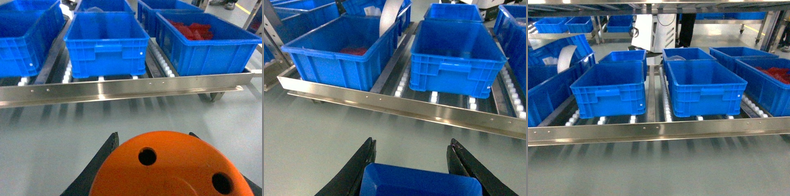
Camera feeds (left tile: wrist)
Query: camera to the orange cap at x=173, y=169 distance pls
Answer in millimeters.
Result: 72 mm
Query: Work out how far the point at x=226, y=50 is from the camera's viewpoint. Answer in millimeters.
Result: 690 mm
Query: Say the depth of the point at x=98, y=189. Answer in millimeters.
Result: 67 mm
